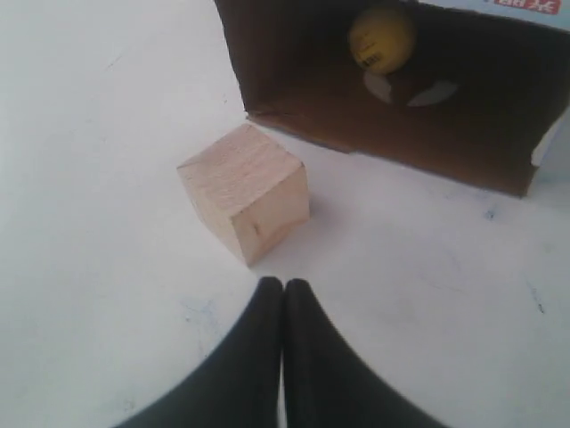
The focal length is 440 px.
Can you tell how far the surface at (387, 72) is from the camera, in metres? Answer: 0.418 metres
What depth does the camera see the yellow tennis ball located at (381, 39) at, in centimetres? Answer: 39.9 centimetres
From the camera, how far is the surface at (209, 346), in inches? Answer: 11.0 inches
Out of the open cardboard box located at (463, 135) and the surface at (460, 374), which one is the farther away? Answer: The open cardboard box located at (463, 135)
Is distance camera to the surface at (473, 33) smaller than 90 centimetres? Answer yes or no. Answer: Yes
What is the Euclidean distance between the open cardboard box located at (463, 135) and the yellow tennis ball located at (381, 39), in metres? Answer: 0.115 metres
